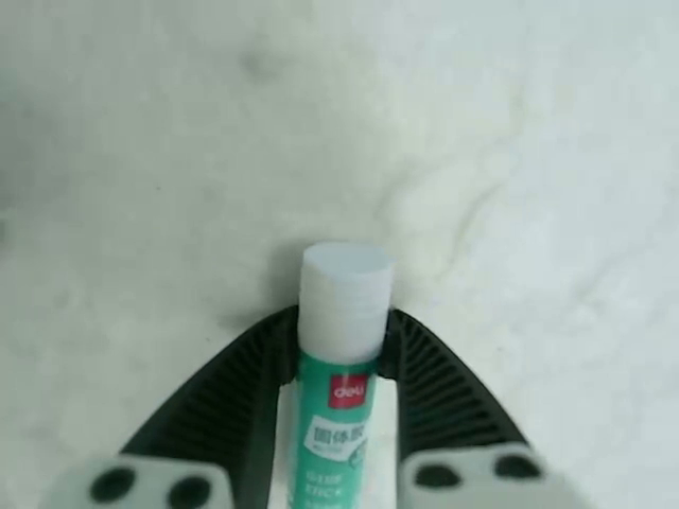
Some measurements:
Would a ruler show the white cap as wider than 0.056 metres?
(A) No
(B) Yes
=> A
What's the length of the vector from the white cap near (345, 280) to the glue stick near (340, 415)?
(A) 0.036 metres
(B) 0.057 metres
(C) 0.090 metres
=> A
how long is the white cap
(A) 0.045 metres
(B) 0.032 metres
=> B
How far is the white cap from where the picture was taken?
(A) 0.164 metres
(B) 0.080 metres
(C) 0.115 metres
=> C
